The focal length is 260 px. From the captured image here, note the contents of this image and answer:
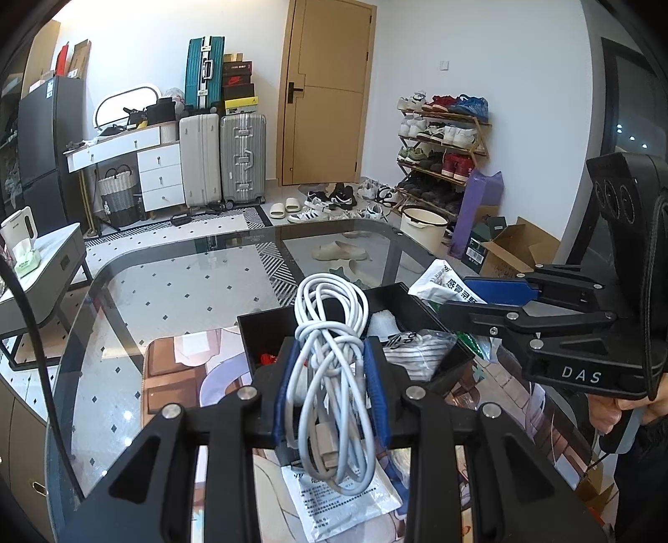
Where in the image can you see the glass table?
(166, 292)

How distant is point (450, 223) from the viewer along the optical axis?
150.2 cm

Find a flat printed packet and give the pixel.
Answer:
[338, 497]

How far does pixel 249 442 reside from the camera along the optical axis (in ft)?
0.210

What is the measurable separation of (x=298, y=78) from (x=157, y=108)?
1.295 metres

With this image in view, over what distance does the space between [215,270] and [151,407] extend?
27.5 centimetres

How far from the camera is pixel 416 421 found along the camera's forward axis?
69mm

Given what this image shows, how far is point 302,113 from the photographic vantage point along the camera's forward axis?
2066 mm

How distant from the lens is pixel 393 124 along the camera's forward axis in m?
2.056

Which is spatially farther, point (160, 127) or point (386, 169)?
point (386, 169)

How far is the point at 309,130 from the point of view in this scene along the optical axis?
7.217 ft

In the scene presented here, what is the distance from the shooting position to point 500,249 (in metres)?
1.120

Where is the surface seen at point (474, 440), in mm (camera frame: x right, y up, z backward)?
(45, -52, -60)

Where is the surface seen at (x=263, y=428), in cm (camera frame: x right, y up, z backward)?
(-2.1, -4.6, -6.8)

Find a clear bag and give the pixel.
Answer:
(422, 355)

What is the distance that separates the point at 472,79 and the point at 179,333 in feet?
6.766

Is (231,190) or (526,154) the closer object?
(526,154)

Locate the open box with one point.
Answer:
[417, 301]

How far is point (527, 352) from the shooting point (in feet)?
0.289

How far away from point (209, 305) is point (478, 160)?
1707 millimetres

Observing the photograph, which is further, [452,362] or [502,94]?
[502,94]
